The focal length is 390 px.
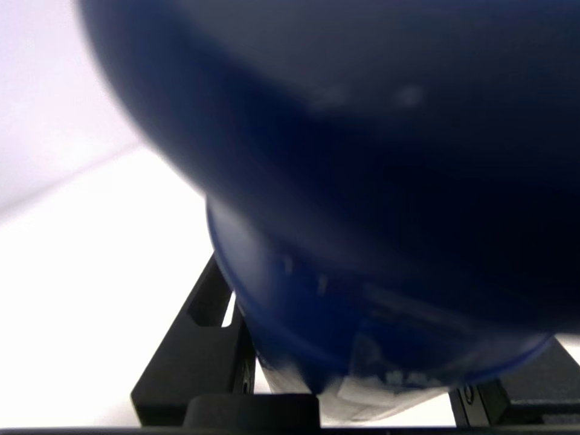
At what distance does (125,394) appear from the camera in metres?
0.265

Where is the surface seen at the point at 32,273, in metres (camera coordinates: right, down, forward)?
(-0.223, 0.049, 0.344)

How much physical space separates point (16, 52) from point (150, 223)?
0.166m

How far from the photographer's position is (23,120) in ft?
1.101

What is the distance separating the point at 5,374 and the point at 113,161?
0.210m

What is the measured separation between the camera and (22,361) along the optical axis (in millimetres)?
291

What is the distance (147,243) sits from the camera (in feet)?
1.151

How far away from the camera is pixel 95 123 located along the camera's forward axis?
1.225 feet

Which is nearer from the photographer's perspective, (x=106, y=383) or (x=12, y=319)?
(x=106, y=383)

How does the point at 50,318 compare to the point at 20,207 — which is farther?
the point at 20,207

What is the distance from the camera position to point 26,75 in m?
0.318

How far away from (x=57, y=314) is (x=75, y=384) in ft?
0.217

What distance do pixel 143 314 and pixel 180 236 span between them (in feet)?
0.251

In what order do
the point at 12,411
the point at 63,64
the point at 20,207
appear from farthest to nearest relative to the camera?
the point at 20,207 > the point at 63,64 > the point at 12,411

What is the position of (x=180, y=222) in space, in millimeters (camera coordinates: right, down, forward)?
(-100, 5, 362)

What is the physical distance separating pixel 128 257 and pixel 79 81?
159 mm

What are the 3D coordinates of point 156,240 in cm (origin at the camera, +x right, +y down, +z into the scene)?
(-11.9, 2.1, 35.2)

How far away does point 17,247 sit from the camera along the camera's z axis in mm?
368

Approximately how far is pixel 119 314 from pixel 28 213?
0.537 ft

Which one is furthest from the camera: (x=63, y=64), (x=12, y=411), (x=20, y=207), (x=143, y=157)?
(x=143, y=157)

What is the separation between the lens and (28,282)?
33.8cm

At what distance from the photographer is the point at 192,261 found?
1.086ft

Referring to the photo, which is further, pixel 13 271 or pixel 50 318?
pixel 13 271
